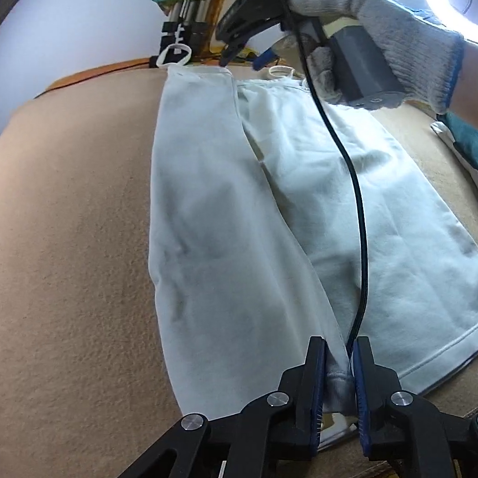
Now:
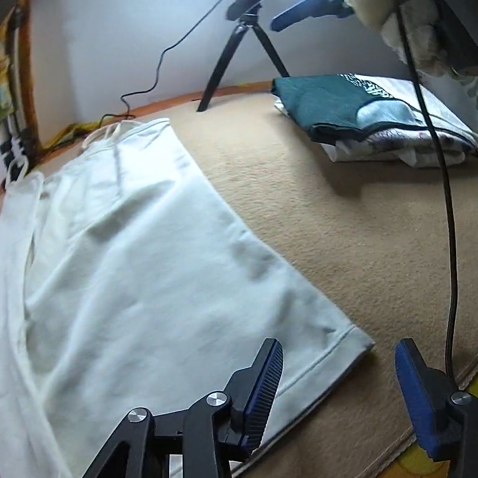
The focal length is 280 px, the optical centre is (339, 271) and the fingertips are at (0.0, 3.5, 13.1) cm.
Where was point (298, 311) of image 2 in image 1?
out of view
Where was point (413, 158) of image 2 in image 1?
out of view
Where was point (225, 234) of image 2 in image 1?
[442, 217]
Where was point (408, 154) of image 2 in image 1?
out of view
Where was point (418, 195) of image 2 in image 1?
out of view
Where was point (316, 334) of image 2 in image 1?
out of view
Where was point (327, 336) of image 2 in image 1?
out of view
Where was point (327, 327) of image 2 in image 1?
out of view
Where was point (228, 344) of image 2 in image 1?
[458, 285]
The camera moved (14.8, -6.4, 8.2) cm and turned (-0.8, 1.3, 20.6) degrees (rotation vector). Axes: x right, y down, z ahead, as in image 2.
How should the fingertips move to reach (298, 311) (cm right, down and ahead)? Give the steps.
Match in image 1: out of view, so can't triangulate
Depth by eye ≈ 15.1 cm
Right of the camera = (x - centre x) · depth / focal length = (298 - 339) · 15.1 / 280 = -2.2 cm
Down from the camera = (y - centre y) · depth / focal length = (311 - 271) · 15.1 / 280 = 2.2 cm
Offset = (right, down, depth) - fingertips = (-2.2, 2.2, 15.1) - (0.0, 3.5, 13.1) = (-2.2, -1.3, 2.0) cm
Would closing now pinch that exact spot? no
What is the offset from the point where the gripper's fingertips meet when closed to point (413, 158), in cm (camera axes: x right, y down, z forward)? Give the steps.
Match in image 1: out of view, so can't triangulate
Depth by eye ≈ 28.1 cm
Right of the camera ≈ 8.1 cm
Down from the camera ≈ -12.3 cm
Offset = (right, down, depth) - fingertips = (8.1, -12.3, 28.1) - (0.0, 3.5, 13.1) = (8.1, -15.8, 15.0) cm
Would closing now pinch that exact spot? no
